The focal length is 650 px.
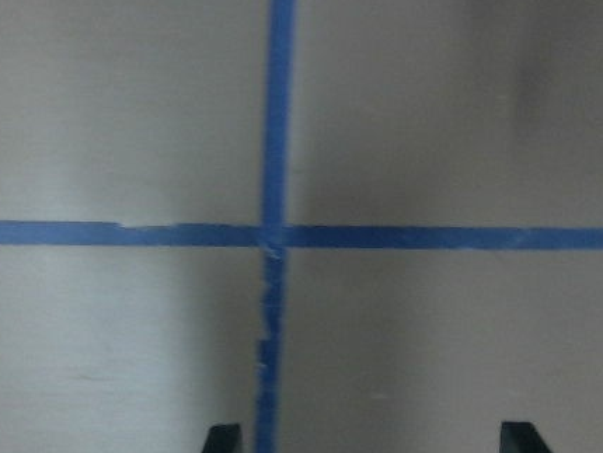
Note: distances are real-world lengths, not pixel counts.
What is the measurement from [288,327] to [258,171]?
0.069 metres

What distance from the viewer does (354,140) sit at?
0.267m

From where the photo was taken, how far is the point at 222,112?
263 millimetres

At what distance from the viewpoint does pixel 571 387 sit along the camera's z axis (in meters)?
0.293

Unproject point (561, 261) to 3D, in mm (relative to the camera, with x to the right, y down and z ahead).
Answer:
(113, 15, 280)

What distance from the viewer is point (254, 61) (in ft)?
0.849

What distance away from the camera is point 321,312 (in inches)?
11.14

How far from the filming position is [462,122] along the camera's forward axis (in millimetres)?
266

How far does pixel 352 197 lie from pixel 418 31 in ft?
0.235

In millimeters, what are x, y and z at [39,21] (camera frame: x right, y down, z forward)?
(-101, -79, 254)

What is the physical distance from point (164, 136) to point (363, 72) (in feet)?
0.277

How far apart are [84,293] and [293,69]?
12.9cm

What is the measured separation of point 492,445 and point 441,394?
36 millimetres

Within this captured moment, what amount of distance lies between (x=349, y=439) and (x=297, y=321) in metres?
0.062

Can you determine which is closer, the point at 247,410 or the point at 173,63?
the point at 173,63

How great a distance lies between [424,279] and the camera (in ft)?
0.921

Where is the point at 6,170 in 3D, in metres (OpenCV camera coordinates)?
(-0.119, -0.023, 0.267)

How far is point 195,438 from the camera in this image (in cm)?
29.5

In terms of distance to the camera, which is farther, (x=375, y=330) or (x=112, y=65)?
(x=375, y=330)

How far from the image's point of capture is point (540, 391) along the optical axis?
29.3 cm

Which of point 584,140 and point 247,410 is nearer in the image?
point 584,140
